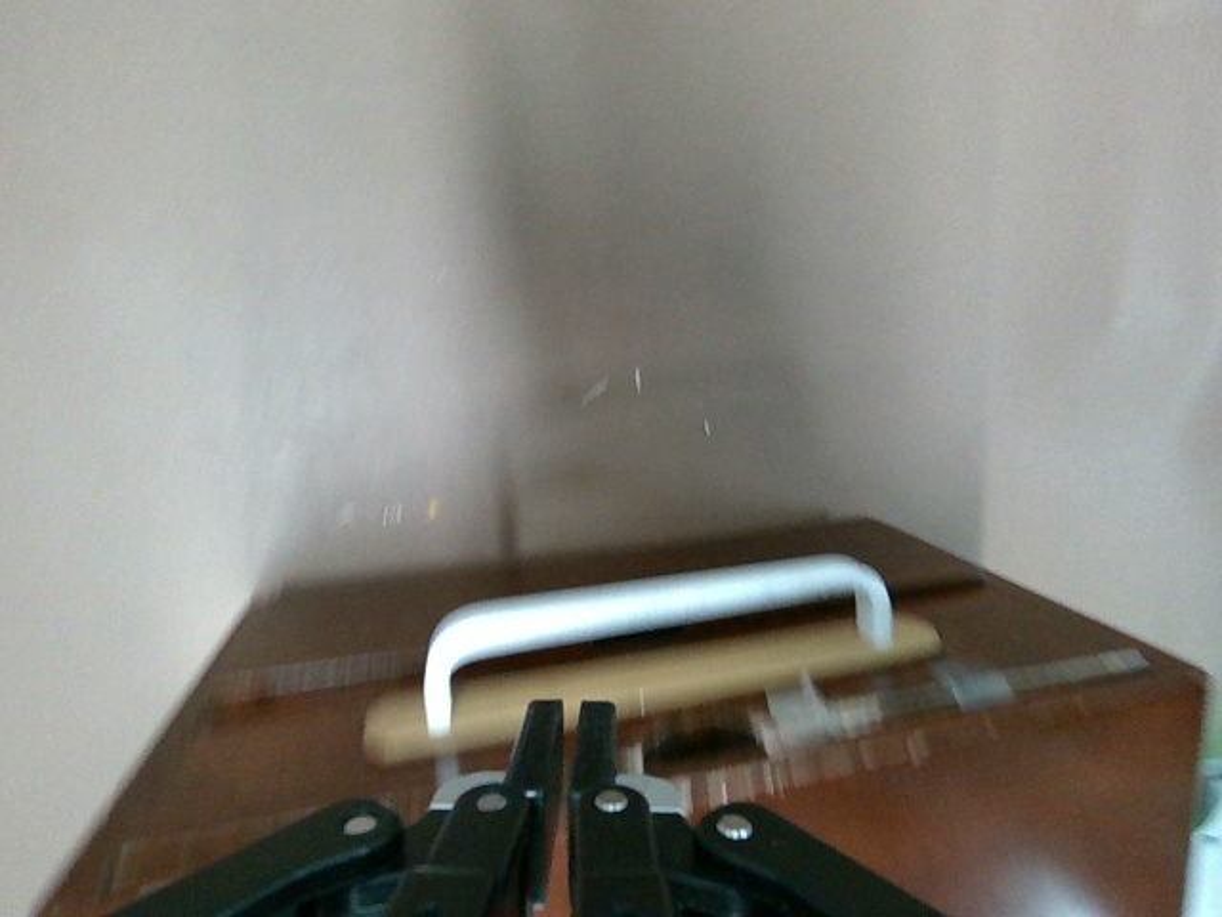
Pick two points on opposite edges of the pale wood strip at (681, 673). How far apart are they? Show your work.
True span ≈ 20.9 cm
Edge pixels: (364, 734), (932, 625)
Span in pixels = √((932 − 364)² + (734 − 625)²) = 578 px
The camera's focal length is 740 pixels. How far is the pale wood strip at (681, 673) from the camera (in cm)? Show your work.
Depth = focal length × true span ÷ span in pixels = 740 × 20.9 ÷ 578 = 26.8 cm
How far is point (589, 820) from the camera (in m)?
0.11
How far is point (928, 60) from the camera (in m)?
0.39
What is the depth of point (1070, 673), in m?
0.25
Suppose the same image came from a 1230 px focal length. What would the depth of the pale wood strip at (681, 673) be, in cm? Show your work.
Depth = focal length × true span ÷ span in pixels = 1230 × 20.9 ÷ 578 = 44.5 cm
